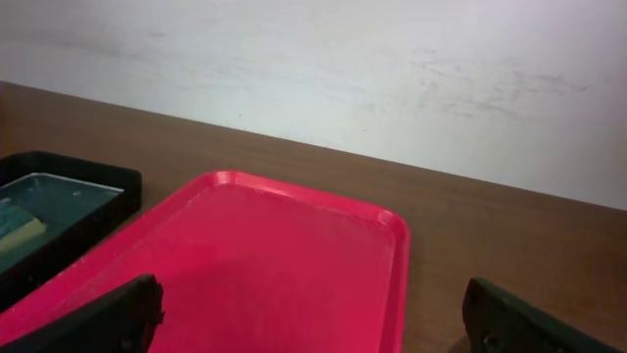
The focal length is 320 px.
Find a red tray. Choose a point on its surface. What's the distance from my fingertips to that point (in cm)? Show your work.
Where the fingertips would meet: pixel (310, 292), depth ≈ 9.5 cm
Red tray: pixel (275, 256), depth ≈ 35.1 cm
Forward = object depth - fingertip depth = 35.1 - 9.5 = 25.6 cm
Right of the fingertips ≈ -3.8 cm
Down from the fingertips ≈ 5.5 cm
Distance = √(forward² + right² + down²) = √(25.6² + (-3.8)² + 5.5²) = 26.5 cm
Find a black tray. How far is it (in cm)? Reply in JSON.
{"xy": [33, 170], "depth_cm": 43.3}
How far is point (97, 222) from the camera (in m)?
0.337
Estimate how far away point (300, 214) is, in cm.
42.8
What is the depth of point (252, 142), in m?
0.634
